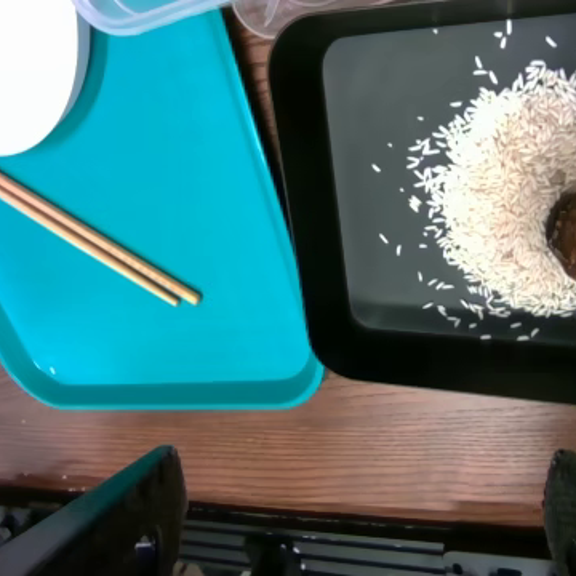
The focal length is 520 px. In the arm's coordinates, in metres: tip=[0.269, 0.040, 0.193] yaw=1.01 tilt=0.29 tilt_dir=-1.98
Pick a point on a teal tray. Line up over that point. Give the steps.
Teal tray: at (148, 162)
Spot straight below the gripper: (476, 183)
Gap right in the picture ≈ -0.202 m
Gap up in the picture ≈ -0.004 m
Picture right, in the arm's axes = (cos(yaw), sin(yaw)) = (cos(1.01), sin(1.01)) = (0.532, 0.847)
Picture up, in the arm's axes = (-sin(yaw), cos(yaw)) = (-0.847, 0.532)
Move = gap right × picture right + gap up × picture up = -0.202 × (0.532, 0.847) + (-0.004) × (-0.847, 0.532) = (-0.104, -0.173) m
New position = tip + move = (0.269, 0.040) + (-0.104, -0.173) = (0.165, -0.133) m
Length of the move = √((-0.104)² + (-0.173)²) = 0.202 m
Lined up before moving (within 0.02 m)? 0.202 ≥ 0.02, so no
